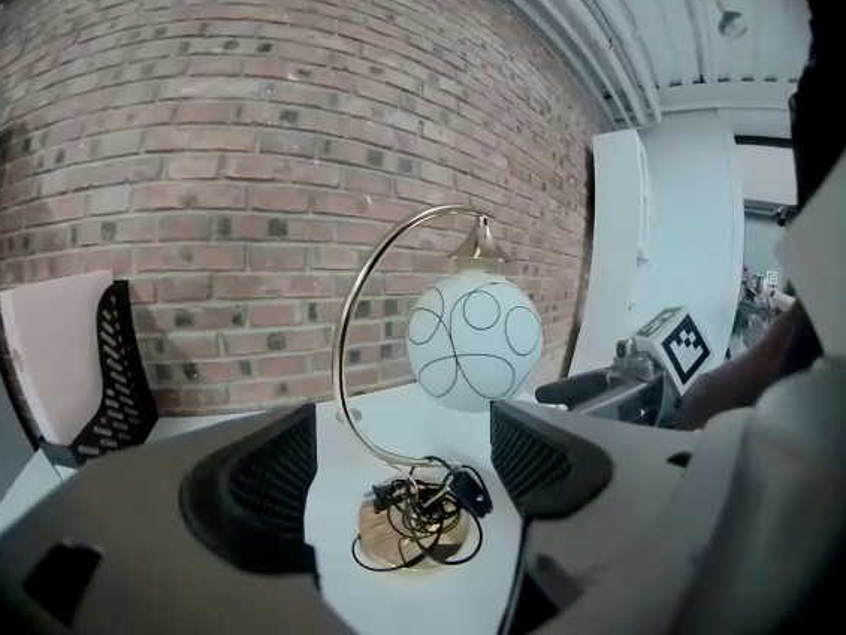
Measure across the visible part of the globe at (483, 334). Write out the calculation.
Real size ≈ 11.5 cm
Edges: (412, 370), (535, 308)
Apparent size = √((535 - 412)² + (370 - 308)²) = 138 px
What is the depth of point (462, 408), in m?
0.173
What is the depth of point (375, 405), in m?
0.515
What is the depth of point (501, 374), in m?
0.156
